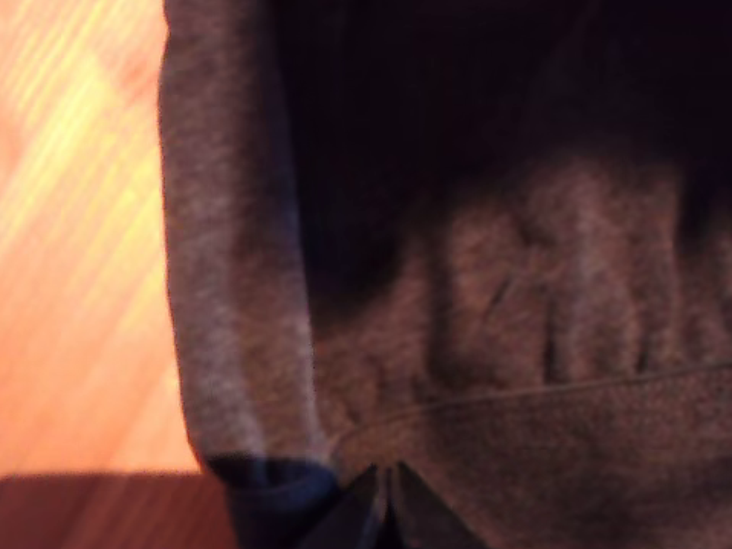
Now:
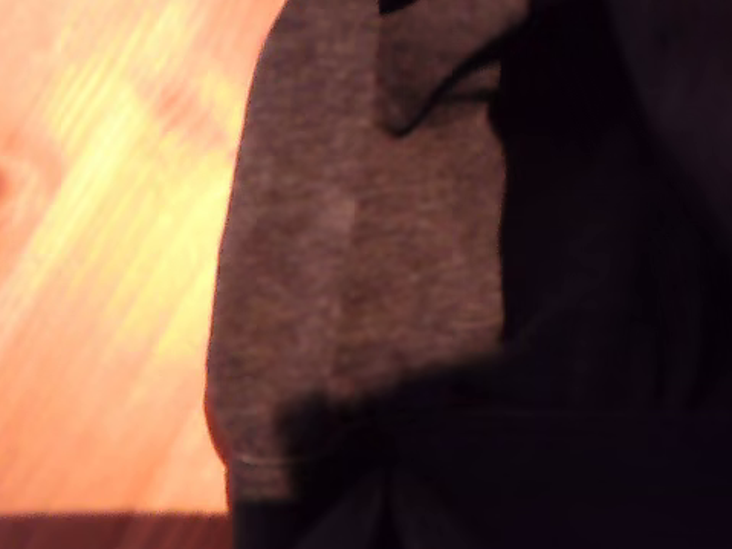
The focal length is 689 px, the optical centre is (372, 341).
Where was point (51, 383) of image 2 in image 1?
[10, 361]
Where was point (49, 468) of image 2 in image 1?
[8, 447]
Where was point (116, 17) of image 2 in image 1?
out of view
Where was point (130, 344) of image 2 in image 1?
[91, 324]
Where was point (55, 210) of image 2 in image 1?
[15, 184]
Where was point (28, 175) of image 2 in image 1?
out of view
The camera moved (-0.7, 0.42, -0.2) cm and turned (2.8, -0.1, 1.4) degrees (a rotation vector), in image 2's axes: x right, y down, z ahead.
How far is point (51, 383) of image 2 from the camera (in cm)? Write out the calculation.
Same point in image 1: (10, 361)
Lens distortion: small
Without the rotation = (10, 361) rotated by (-2.8, 0.1, -1.4) degrees = (11, 404)
Disparity in x = 11 - 51 = -40 px
Pixels from centre = 11 - 372 = -361 px
Depth = (focal length * move right - pixels from centre * move ahead) / disparity = (689 * (-0.7) - (-361) * (-0.2)) / (-40) = (-482.3 - 72.2) / (-40) = -554.5 / (-40) = 13.9 cm
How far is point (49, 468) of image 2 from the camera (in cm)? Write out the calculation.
Same point in image 1: (8, 447)
Lens distortion: small
Without the rotation = (8, 447) rotated by (-2.8, 0.1, -1.4) degrees = (9, 491)
Disparity in x = 9 - 49 = -40 px
Pixels from centre = 9 - 372 = -363 px
Depth = (focal length * move right - pixels from centre * move ahead) / disparity = (689 * (-0.7) - (-363) * (-0.2)) / (-40) = (-482.3 - 72.6) / (-40) = -554.9 / (-40) = 13.9 cm
